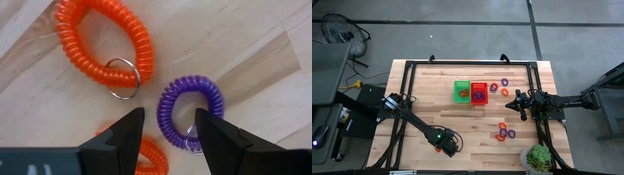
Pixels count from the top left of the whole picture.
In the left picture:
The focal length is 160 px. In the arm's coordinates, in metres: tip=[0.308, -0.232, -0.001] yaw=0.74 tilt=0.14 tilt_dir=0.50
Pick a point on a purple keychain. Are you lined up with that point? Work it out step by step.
Purple keychain: at (190, 114)
Going straight down, the gripper lands at: (172, 116)
Offset right in the picture: about 0.013 m
Offset up in the picture: about 0.002 m
Picture right, in the arm's axes = (cos(yaw), sin(yaw)) = (cos(0.74), sin(0.74)) = (0.738, 0.674)
Picture up, in the arm's axes = (-sin(yaw), cos(yaw)) = (-0.674, 0.738)
Move = offset right * picture right + offset up * picture up = 0.013 * (0.738, 0.674) + 0.002 * (-0.674, 0.738) = (0.008, 0.010) m
Goal = tip + move = (0.308, -0.232) + (0.008, 0.010) = (0.316, -0.222) m
Distance to move = sqrt(0.008^2 + 0.010^2) = 0.013 m
Lined up (within 0.02 m)? 0.013 < 0.02, so yes
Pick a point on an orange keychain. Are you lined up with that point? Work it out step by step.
Orange keychain: at (104, 44)
Going straight down, the gripper lands at: (172, 116)
Offset right in the picture: about -0.039 m
Offset up in the picture: about 0.049 m
Picture right, in the arm's axes = (cos(yaw), sin(yaw)) = (cos(0.74), sin(0.74)) = (0.738, 0.674)
Picture up, in the arm's axes = (-sin(yaw), cos(yaw)) = (-0.674, 0.738)
Move = offset right * picture right + offset up * picture up = -0.039 * (0.738, 0.674) + 0.049 * (-0.674, 0.738) = (-0.062, 0.010) m
Goal = tip + move = (0.308, -0.232) + (-0.062, 0.010) = (0.246, -0.222) m
Distance to move = sqrt((-0.062)^2 + 0.010^2) = 0.063 m
Lined up (within 0.02 m)? 0.063 >= 0.02, so no
